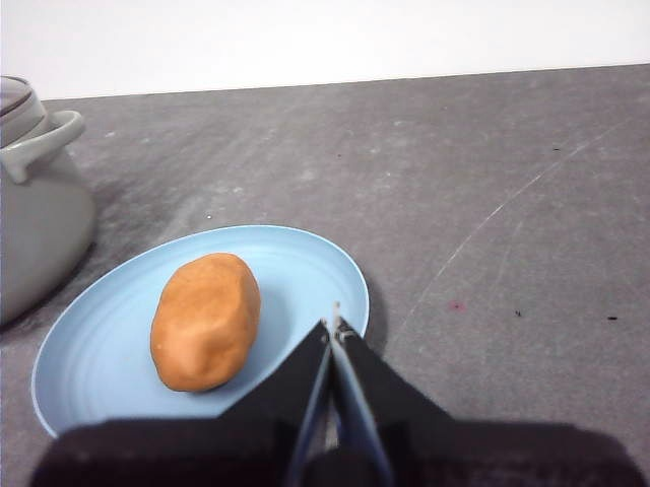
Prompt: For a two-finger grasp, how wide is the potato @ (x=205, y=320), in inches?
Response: 2.2 in

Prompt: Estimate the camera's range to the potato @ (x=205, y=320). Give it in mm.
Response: 233 mm

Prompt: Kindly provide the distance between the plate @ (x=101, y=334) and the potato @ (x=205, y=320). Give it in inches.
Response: 4.5 in

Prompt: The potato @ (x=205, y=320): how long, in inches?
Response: 3.2 in

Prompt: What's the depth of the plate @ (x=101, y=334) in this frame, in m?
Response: 0.304 m

